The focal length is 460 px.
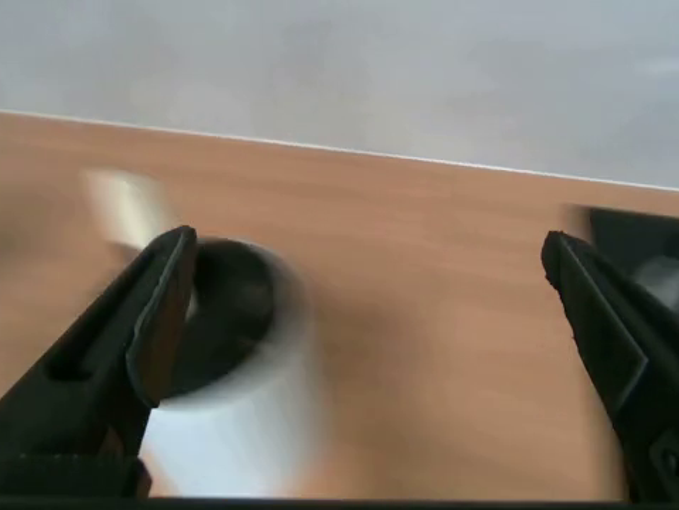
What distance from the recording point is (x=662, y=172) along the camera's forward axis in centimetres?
72.4

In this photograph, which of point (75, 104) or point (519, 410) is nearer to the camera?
point (519, 410)

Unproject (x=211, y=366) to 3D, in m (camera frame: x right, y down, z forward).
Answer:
(-0.088, 0.077, 0.318)

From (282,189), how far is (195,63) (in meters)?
0.253

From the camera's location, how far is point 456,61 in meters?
0.670

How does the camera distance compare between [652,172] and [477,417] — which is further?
[652,172]

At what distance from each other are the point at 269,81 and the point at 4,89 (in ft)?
1.865

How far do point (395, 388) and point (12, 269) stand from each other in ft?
1.913

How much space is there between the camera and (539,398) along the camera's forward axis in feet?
1.658

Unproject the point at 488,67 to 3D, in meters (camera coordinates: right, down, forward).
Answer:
(0.216, -0.272, 0.667)

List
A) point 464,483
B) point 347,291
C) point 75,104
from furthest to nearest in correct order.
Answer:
point 75,104, point 347,291, point 464,483

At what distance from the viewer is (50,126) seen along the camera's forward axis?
934 mm

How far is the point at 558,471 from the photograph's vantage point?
0.451 metres

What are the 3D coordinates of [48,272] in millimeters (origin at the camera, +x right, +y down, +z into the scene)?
(-424, 26, 668)

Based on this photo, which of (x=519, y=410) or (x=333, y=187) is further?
(x=333, y=187)

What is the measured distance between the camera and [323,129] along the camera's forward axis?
0.803 m

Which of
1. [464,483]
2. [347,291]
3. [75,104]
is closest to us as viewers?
[464,483]

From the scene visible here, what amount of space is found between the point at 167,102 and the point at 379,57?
1.319 ft

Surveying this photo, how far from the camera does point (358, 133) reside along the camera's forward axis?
793mm

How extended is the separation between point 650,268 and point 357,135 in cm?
48.3

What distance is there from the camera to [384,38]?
2.199ft

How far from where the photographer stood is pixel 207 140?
879 millimetres

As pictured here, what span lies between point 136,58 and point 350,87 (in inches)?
14.78
